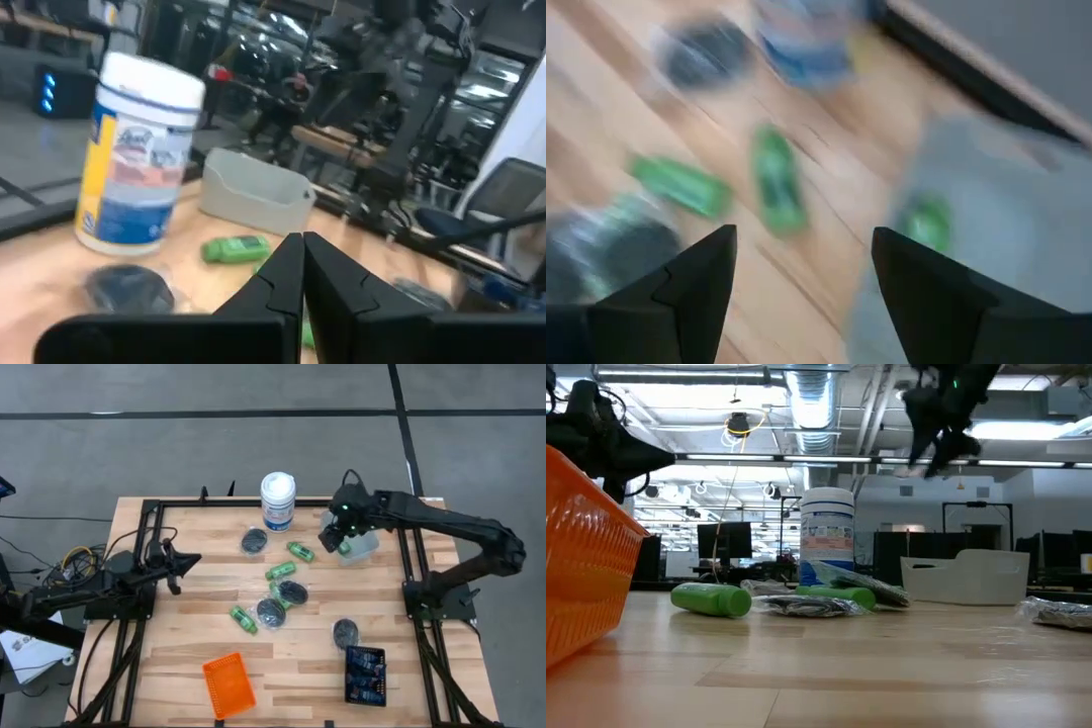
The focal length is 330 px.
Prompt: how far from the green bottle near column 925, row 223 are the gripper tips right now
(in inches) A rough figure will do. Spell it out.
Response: eight inches

